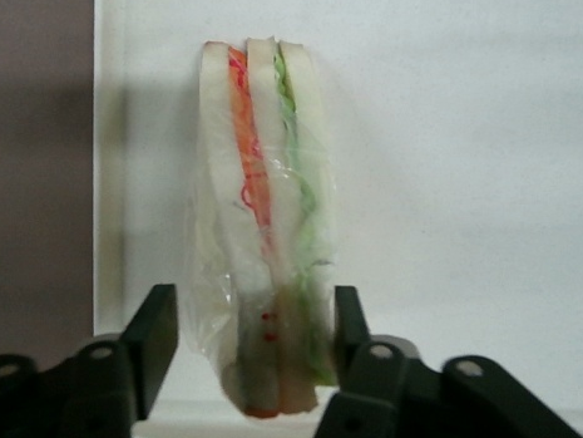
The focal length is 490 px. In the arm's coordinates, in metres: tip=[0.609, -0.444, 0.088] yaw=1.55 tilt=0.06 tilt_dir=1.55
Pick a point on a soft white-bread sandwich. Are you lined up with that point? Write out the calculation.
Soft white-bread sandwich: at (265, 259)
Going straight down, the gripper lands at: (257, 306)
Error right in the image ~ 0.003 m
Error up in the image ~ 0.020 m
Image right, in the arm's axes = (cos(yaw), sin(yaw)) = (cos(1.55), sin(1.55)) = (0.021, 1.000)
Image up, in the arm's axes = (-sin(yaw), cos(yaw)) = (-1.000, 0.021)
Move = error right * image right + error up * image up = 0.003 * (0.021, 1.000) + 0.020 * (-1.000, 0.021) = (-0.020, 0.003) m
Goal = tip + move = (0.609, -0.444) + (-0.020, 0.003) = (0.589, -0.441) m
Length of the move = sqrt((-0.020)**2 + 0.003**2) = 0.02022 m
Lined up (within 0.02 m)? 0.02022 >= 0.02, so no
